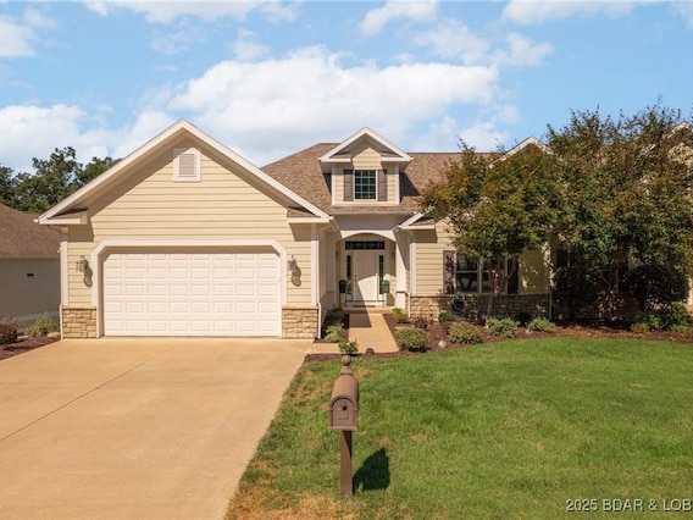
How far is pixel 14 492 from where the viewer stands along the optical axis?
194 inches

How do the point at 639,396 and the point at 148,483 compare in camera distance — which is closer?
the point at 148,483

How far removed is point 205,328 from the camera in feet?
43.5

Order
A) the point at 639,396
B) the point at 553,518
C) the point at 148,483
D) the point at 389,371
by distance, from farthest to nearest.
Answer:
the point at 389,371
the point at 639,396
the point at 148,483
the point at 553,518

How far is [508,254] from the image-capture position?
43.3 feet

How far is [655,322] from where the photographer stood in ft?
44.2

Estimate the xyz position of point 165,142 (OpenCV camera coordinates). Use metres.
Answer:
(-4.71, -3.06, 12.90)

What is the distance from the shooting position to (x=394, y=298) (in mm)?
20189

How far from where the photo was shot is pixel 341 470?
15.8 ft

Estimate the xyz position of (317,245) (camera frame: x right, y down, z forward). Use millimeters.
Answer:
(-760, -373, 13131)

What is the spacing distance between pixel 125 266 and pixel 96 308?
129 cm

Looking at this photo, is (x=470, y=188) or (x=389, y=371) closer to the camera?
(x=389, y=371)

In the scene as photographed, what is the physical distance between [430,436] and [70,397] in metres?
5.96

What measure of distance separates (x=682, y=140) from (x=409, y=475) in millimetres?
13524

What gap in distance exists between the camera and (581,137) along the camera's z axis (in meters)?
14.0

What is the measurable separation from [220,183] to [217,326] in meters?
3.79

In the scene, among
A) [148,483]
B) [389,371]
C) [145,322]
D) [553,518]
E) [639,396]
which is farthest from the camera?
[145,322]

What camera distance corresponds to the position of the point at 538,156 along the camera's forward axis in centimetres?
1373

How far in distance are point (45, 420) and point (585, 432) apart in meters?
7.22

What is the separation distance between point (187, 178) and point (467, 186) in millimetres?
7571

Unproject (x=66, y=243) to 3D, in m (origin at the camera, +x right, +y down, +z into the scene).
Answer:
(-7.45, -0.44, 13.23)

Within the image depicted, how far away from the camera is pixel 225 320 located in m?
13.2

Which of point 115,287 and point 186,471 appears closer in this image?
point 186,471
